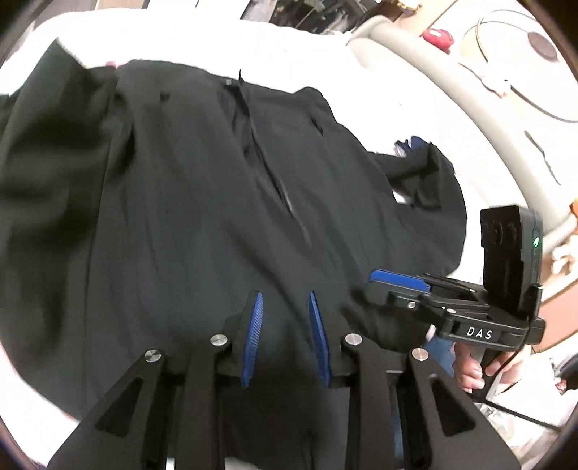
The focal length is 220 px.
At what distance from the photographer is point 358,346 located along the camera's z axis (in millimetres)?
66

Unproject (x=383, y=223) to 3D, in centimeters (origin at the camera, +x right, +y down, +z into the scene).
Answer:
(17.6, -3.1, 36.8)

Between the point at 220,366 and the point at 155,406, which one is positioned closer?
the point at 155,406

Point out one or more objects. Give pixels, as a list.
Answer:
- white sheet [390, 97]

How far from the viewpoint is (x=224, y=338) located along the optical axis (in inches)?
2.90

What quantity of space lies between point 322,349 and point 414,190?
1.659ft

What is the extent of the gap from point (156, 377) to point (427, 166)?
568 millimetres

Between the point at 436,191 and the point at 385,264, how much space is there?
0.244m

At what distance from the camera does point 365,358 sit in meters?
0.060

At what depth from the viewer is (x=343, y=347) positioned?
0.069 metres

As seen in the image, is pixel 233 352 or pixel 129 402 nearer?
pixel 129 402

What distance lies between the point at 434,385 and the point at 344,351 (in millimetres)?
35

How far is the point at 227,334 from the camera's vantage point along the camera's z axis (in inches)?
3.02

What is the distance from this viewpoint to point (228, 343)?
7.1cm

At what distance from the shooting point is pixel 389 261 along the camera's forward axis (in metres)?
0.333

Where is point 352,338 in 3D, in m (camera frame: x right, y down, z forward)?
(0.024, 0.035, 0.072)

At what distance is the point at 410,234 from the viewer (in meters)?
0.392
